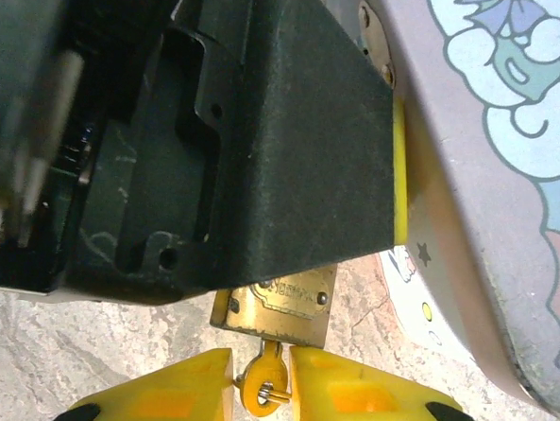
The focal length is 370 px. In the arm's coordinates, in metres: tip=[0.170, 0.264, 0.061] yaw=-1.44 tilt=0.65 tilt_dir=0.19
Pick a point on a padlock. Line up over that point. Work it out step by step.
Padlock: at (281, 305)
Going straight down, the gripper lands at: (263, 364)
Error right in the picture ~ 0.005 m
Error up in the picture ~ 0.014 m
Picture right, in the arm's axes = (cos(yaw), sin(yaw)) = (cos(-1.44), sin(-1.44)) = (0.130, -0.991)
Picture up, in the arm's axes = (-sin(yaw), cos(yaw)) = (0.991, 0.130)
Move = error right * picture right + error up * picture up = 0.005 * (0.130, -0.991) + 0.014 * (0.991, 0.130) = (0.015, -0.003) m
Target = tip + move = (0.170, 0.264) + (0.015, -0.003) = (0.185, 0.261) m
Distance to move = sqrt(0.015**2 + (-0.003)**2) = 0.015 m
Lined up before moving (within 0.02 m)? 0.015 < 0.02, so yes
